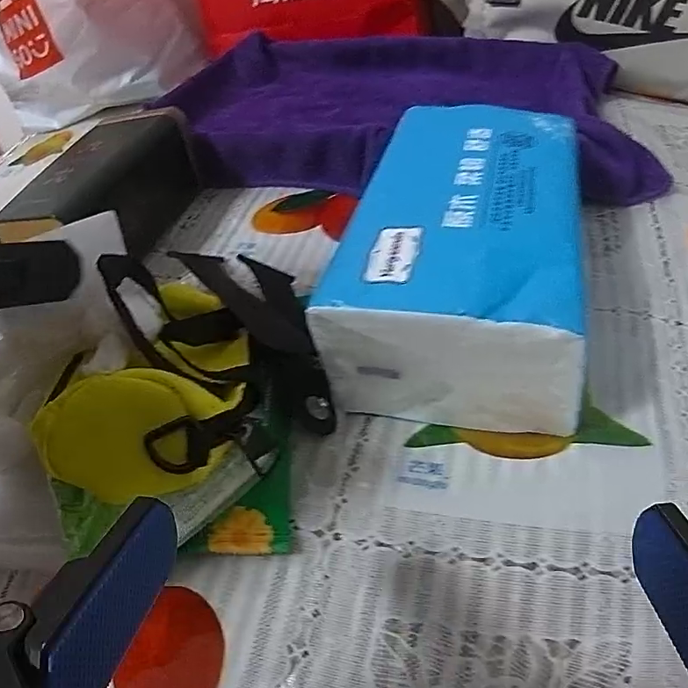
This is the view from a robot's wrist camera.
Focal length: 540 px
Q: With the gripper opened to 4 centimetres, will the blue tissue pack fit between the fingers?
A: Nope.
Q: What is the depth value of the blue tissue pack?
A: Approx. 16.2 centimetres.
